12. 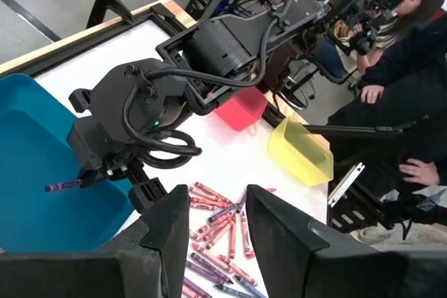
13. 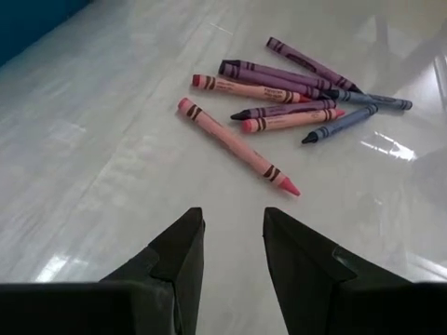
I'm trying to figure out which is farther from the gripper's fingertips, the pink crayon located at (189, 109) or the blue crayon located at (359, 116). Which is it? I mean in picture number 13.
blue crayon
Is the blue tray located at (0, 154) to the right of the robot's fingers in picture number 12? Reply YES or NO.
NO
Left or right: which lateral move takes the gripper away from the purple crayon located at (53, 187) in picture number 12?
right
